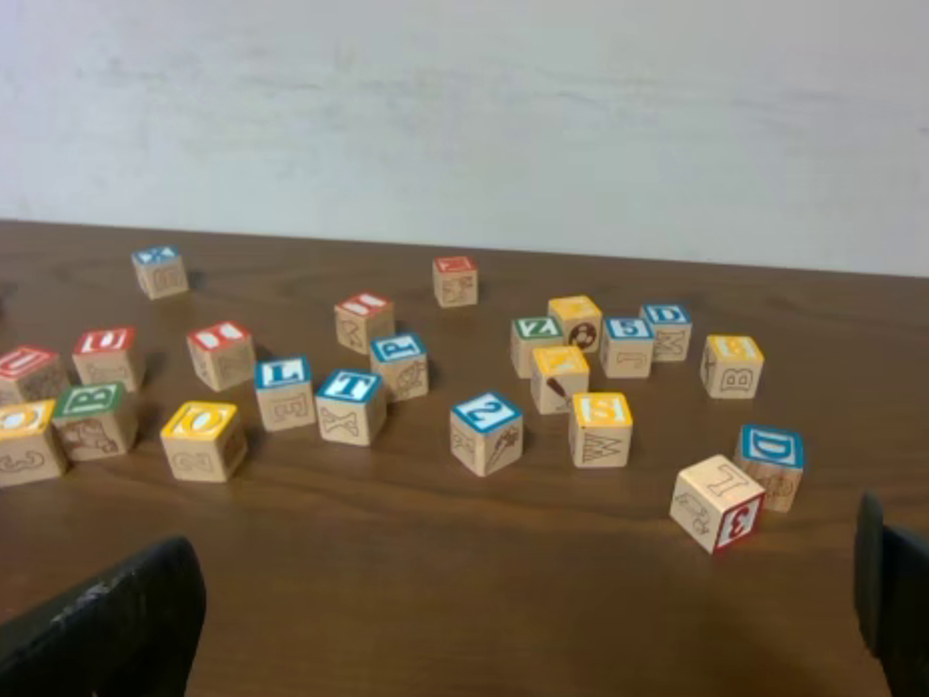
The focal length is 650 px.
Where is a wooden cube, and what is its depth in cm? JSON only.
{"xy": [719, 497], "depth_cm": 30.3}
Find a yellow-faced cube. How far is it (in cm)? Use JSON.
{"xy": [733, 353], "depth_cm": 40.8}
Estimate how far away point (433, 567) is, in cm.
30.0
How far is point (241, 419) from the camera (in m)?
0.385
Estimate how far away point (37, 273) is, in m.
0.545
